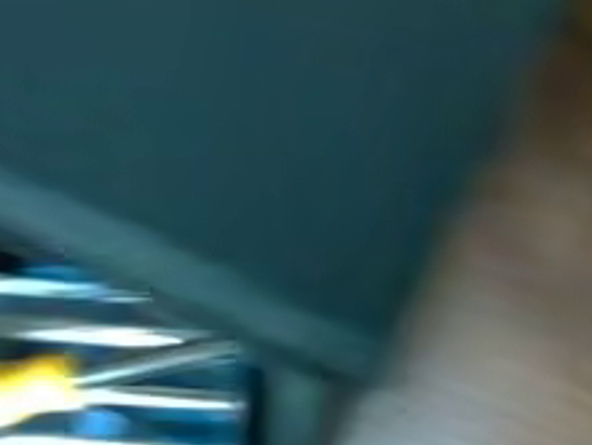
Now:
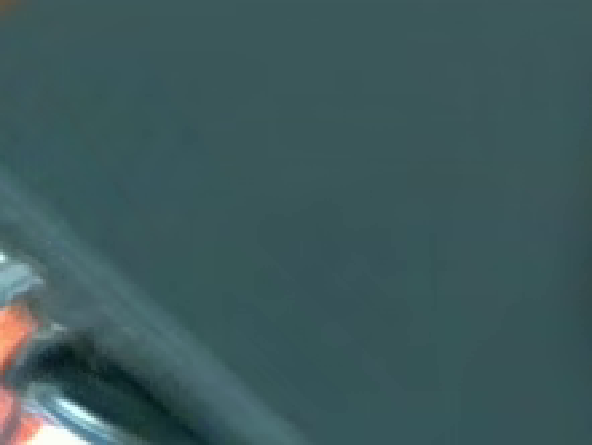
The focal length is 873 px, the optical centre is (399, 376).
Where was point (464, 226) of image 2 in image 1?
out of view
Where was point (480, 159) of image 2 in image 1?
out of view
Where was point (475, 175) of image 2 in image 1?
out of view
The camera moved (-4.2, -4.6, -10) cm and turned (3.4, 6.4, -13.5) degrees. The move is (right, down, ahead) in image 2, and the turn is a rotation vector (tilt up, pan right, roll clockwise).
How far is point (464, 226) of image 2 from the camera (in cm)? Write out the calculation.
Same point in image 1: out of view, so can't triangulate
Estimated depth ≈ 20.6 cm
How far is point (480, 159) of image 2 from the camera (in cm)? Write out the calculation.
Same point in image 1: out of view, so can't triangulate
Estimated depth ≈ 21.0 cm
